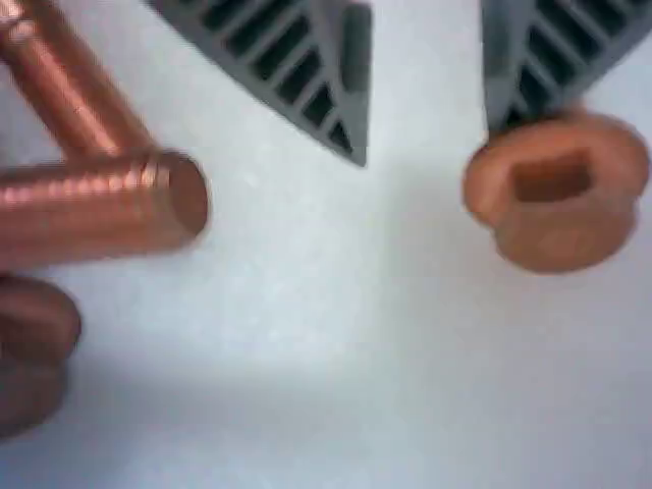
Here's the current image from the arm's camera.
Compare the depth of the spot at pixel (124, 292) and the spot at pixel (141, 99). Which is farther?

the spot at pixel (124, 292)

In this picture, how far from the camera is the spot at pixel (384, 141)? Say it as you would aloud.

fifteen centimetres

what is distance of the spot at pixel (86, 299) to the camera
Say it as you would aloud.

seventeen centimetres

The spot at pixel (96, 354) is how far from the camera? Say it as you would aloud.

eighteen centimetres

How far from the camera would you say the spot at pixel (334, 163) is? Say it as you would aloud.

fifteen centimetres

Can you tell how far the spot at pixel (221, 236) is from the camera? Say it as you would aloud.

sixteen centimetres

Using depth, how far is the spot at pixel (124, 292) from the spot at pixel (334, 163)? Say it as you would aloud.

nine centimetres

